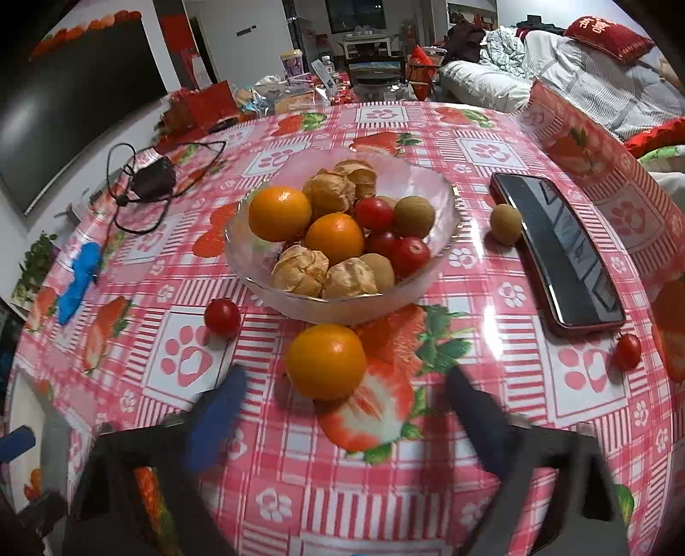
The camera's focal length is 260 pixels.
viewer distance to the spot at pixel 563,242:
14 centimeters
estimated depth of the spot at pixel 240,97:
68 centimeters
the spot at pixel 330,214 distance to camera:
14 centimeters
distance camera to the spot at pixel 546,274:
13 centimeters
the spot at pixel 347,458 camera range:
10 centimeters
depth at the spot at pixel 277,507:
9 centimeters
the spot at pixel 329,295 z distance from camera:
11 centimeters
